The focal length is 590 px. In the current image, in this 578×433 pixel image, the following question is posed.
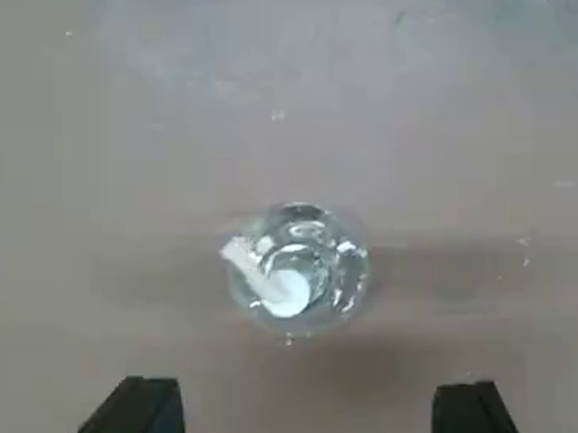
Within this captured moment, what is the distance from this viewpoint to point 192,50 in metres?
0.366

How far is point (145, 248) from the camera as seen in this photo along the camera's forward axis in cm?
38.3

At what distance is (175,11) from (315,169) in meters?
0.128

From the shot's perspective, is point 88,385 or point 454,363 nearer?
point 454,363

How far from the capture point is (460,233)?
1.182ft

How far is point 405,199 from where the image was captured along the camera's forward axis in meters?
0.362

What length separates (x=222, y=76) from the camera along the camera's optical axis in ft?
1.199

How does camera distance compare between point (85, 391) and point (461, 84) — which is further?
point (85, 391)

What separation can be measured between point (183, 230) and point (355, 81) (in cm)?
14.2

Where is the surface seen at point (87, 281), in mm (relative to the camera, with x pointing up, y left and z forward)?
(-42, 127, 389)

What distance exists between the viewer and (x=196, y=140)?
372 millimetres

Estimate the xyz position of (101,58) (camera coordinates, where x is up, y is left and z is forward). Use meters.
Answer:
(0.097, 0.114, 0.372)

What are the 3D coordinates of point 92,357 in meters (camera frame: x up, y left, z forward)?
(-0.091, 0.126, 0.395)

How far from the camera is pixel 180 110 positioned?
1.216 feet

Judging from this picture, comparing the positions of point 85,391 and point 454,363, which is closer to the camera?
point 454,363

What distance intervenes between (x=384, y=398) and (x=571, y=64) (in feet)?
0.790

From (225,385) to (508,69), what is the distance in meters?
0.268

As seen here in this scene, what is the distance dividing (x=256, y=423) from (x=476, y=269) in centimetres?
17.4

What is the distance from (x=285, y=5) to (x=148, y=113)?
107 mm

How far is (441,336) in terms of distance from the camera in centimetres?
36.9

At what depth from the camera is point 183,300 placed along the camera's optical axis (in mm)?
384
